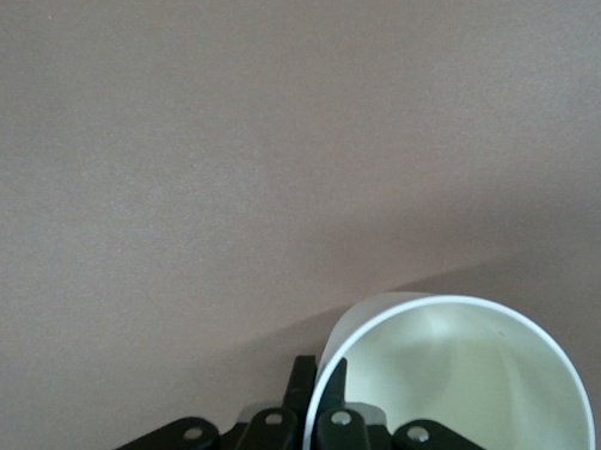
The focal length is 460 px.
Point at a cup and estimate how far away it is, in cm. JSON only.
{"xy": [461, 363], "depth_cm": 19.0}
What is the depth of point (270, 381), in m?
0.220
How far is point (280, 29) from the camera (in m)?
0.219
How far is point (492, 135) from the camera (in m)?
0.224
